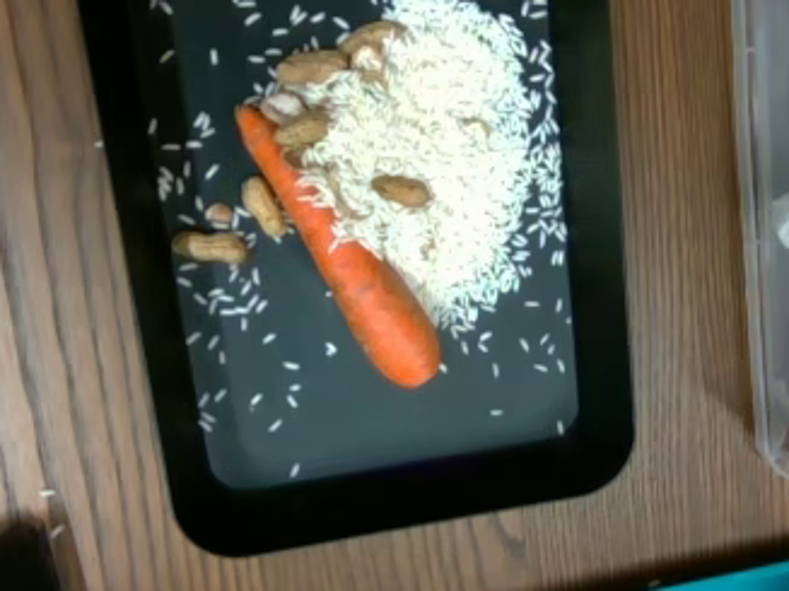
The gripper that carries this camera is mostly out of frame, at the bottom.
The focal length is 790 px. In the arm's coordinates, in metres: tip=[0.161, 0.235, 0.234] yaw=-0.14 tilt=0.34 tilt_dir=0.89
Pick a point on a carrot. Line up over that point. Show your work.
Carrot: at (389, 324)
Spot straight below the gripper: (321, 287)
Offset right in the image ≈ 0.026 m
Offset up in the image ≈ -0.012 m
Image right, in the arm's axes = (cos(yaw), sin(yaw)) = (cos(-0.14), sin(-0.14)) = (0.990, -0.140)
Image up, in the arm's axes = (-sin(yaw), cos(yaw)) = (0.140, 0.990)
Move = offset right * image right + offset up * image up = 0.026 * (0.990, -0.140) + (-0.012) * (0.140, 0.990) = (0.024, -0.016) m
Goal = tip + move = (0.161, 0.235) + (0.024, -0.016) = (0.185, 0.219) m
Length of the move = sqrt(0.024^2 + (-0.016)^2) = 0.029 m
Lined up before moving (within 0.02 m)? 0.029 >= 0.02, so no
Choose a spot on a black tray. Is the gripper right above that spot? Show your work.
Black tray: at (380, 457)
Spot straight below the gripper: (321, 287)
Offset right in the image ≈ 0.026 m
Offset up in the image ≈ -0.076 m
Image right, in the arm's axes = (cos(yaw), sin(yaw)) = (cos(-0.14), sin(-0.14)) = (0.990, -0.140)
Image up, in the arm's axes = (-sin(yaw), cos(yaw)) = (0.140, 0.990)
Move = offset right * image right + offset up * image up = 0.026 * (0.990, -0.140) + (-0.076) * (0.140, 0.990) = (0.015, -0.079) m
Goal = tip + move = (0.161, 0.235) + (0.015, -0.079) = (0.176, 0.156) m
Length of the move = sqrt(0.015^2 + (-0.079)^2) = 0.080 m
Lined up (within 0.02 m)? 0.080 >= 0.02, so no
